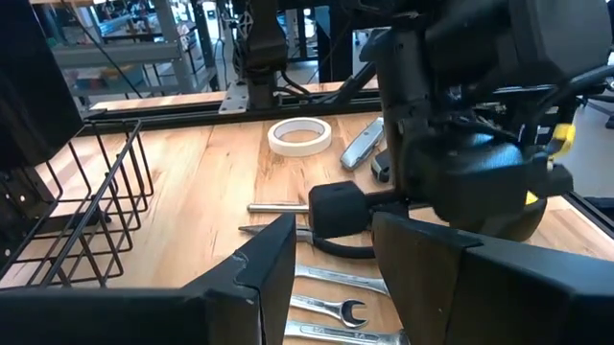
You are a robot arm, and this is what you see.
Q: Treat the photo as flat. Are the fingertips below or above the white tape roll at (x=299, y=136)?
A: below
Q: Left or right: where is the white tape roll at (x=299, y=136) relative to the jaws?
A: left
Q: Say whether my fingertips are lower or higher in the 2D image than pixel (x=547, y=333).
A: higher
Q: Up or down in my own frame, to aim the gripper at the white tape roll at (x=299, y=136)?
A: down
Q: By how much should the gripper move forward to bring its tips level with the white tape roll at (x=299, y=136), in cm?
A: 39.1 cm
